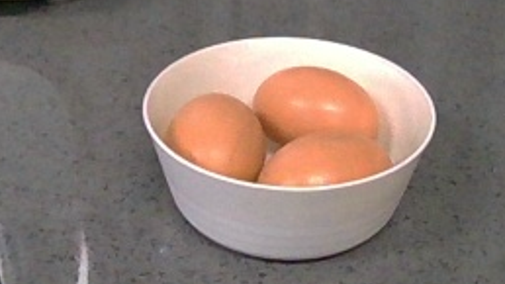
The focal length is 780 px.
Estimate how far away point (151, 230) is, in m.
0.326
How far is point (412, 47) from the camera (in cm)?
47.6
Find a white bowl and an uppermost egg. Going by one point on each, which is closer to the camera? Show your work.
White bowl: pixel (278, 222), depth ≈ 28.8 cm
Uppermost egg: pixel (304, 98), depth ≈ 34.5 cm
Comparison: 28.8 < 34.5
Closer to the camera: white bowl
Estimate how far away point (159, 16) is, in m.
0.511
